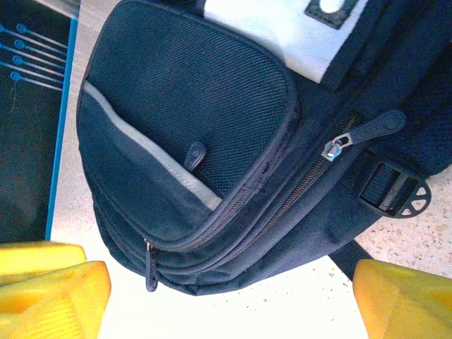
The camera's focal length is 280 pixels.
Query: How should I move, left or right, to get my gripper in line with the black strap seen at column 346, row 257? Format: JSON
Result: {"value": "right"}
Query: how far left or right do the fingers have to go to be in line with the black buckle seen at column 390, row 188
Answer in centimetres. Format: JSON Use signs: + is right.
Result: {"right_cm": 10}
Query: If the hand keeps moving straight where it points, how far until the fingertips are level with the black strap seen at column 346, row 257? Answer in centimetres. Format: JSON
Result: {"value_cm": 10}
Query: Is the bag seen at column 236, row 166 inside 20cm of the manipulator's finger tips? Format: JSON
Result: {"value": true}
